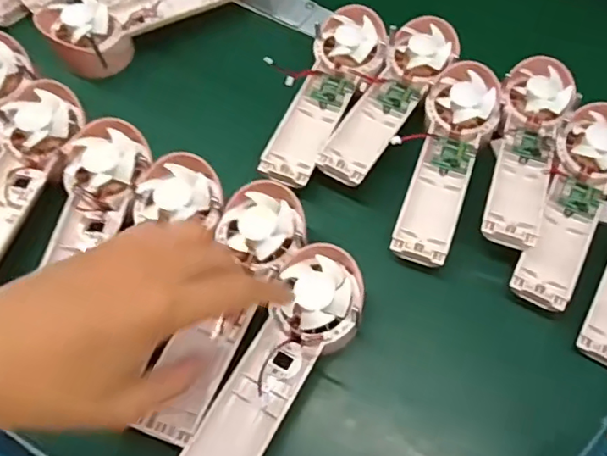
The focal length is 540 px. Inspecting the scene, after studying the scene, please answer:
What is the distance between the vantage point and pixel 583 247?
37.6 cm

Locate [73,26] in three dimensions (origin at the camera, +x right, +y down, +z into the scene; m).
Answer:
(-0.195, -0.175, 0.501)

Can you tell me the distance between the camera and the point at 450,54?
0.449 metres

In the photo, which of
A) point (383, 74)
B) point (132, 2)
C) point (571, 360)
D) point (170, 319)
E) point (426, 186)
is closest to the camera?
point (170, 319)

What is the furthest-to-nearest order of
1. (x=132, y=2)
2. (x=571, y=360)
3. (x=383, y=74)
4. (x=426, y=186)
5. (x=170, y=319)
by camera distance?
(x=132, y=2)
(x=383, y=74)
(x=426, y=186)
(x=571, y=360)
(x=170, y=319)

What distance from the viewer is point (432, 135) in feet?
1.399

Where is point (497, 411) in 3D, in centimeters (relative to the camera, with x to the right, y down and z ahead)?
(13.2, 12.5, 35.7)

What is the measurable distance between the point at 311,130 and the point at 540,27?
0.782m

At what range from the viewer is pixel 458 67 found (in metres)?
0.433

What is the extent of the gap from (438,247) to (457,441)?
132mm

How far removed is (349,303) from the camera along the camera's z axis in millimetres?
365

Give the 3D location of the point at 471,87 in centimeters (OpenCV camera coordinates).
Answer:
(14.1, -11.7, 42.9)

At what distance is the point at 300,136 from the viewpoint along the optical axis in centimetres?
45.8

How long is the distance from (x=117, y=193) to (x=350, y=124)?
0.185m

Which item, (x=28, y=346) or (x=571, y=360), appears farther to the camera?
(x=571, y=360)

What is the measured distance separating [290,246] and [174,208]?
8.6 centimetres

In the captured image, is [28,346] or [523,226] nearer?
[28,346]

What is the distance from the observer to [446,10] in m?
1.048

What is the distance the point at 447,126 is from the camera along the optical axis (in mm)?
436

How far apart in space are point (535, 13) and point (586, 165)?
0.731 m

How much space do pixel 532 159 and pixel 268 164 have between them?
21.2cm

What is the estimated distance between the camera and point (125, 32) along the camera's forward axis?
1.701 feet

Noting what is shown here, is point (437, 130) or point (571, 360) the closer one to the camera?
point (571, 360)
